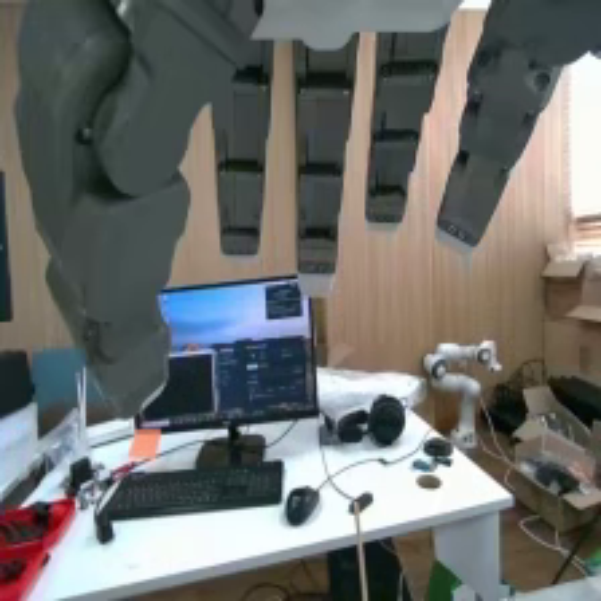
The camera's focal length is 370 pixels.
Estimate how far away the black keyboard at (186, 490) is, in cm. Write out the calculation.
True size ≈ 42.1 cm
Opposite edges: (112, 497), (281, 483)
Size in pixels = sqrt((281 - 112)^2 + (497 - 483)^2) = 170 px
Distance from the camera = focal length * true size / size in pixels = 370 * 42.1 / 170 = 91.6 cm
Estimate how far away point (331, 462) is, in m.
1.003
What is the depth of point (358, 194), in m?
2.626
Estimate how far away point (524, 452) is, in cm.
206.3
